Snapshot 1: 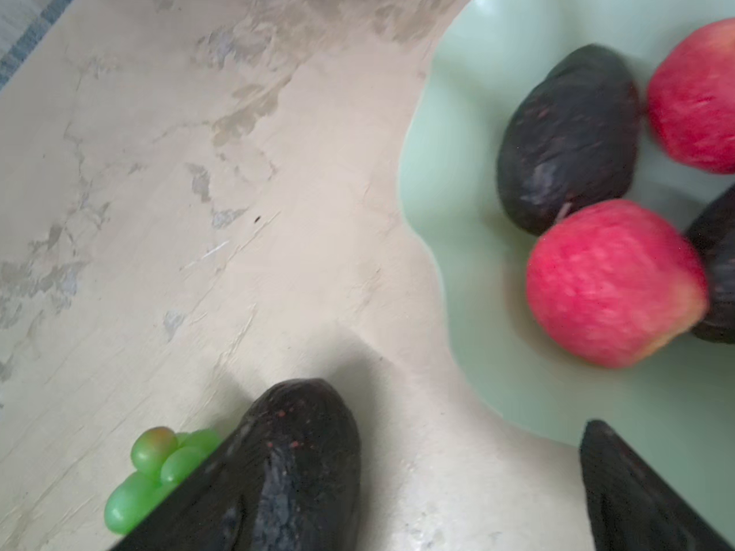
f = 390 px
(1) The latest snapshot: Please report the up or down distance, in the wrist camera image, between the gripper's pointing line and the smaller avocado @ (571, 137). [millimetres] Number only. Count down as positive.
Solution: -48
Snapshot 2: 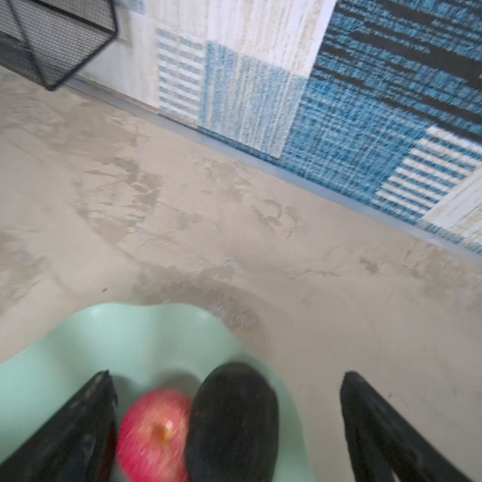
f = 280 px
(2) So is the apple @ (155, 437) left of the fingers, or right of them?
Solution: left
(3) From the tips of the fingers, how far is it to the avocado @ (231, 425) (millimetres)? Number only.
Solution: 77
